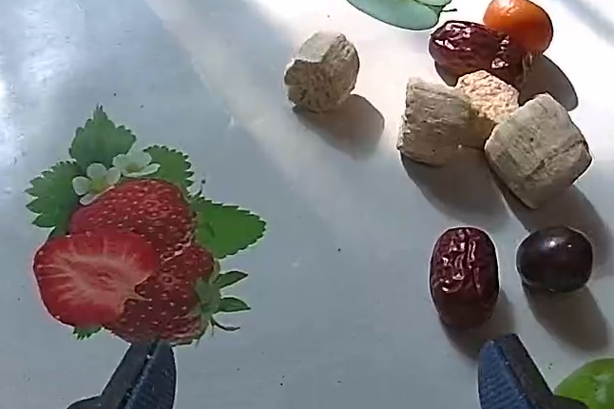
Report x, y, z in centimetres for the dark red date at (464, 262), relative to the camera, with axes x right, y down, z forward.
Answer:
(4.0, 2.2, 16.8)
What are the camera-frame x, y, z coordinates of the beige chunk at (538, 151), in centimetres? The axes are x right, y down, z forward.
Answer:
(7.2, -1.3, 19.0)
